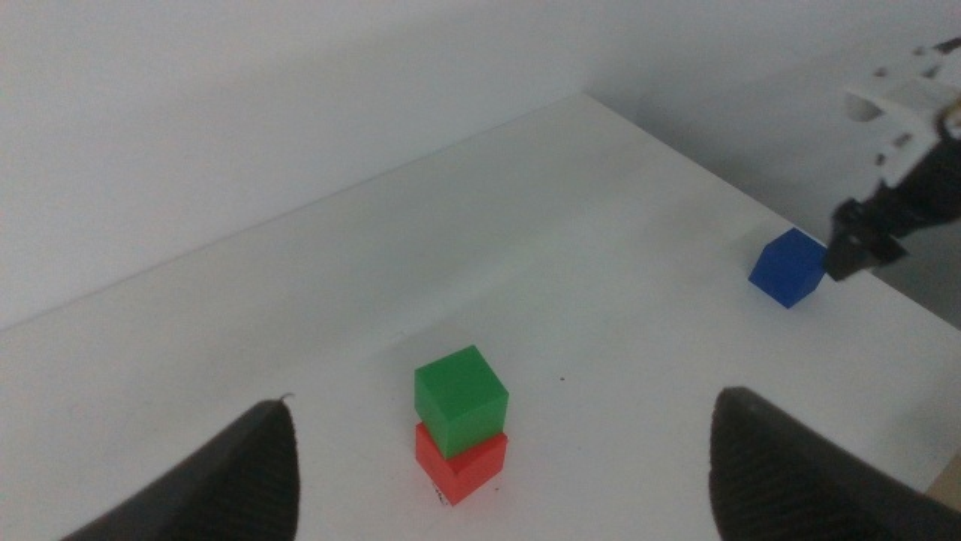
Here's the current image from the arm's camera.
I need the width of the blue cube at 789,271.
2.3 inches wide.

